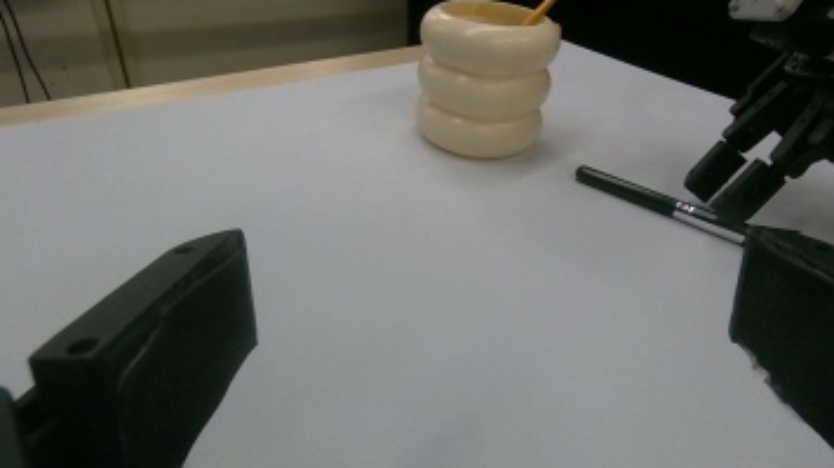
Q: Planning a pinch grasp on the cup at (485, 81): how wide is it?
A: Somewhere near 9.7 centimetres.
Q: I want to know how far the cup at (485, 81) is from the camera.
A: Estimated at 35.6 centimetres.
